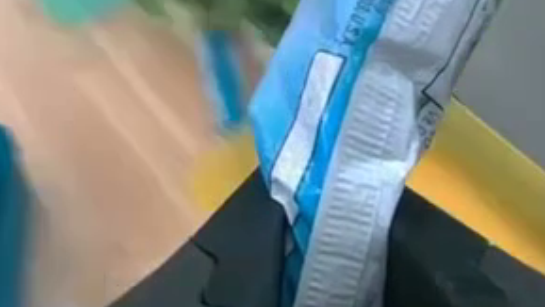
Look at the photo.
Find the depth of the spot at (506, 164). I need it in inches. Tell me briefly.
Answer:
About 17.4 inches from the camera.
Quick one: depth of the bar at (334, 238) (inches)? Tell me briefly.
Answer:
That's 3.2 inches.
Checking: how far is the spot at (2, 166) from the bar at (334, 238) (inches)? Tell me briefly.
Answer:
They're about 16.5 inches apart.
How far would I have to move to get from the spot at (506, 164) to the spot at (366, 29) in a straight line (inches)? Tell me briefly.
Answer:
Looks like 15.6 inches.
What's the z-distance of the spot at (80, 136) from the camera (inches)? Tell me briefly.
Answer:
Maybe 19.3 inches.
